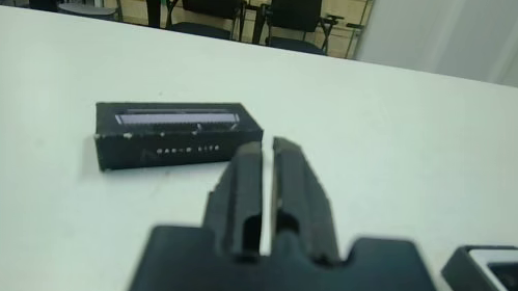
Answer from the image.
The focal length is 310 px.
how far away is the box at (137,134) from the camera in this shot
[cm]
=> 19.1
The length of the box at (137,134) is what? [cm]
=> 10.9
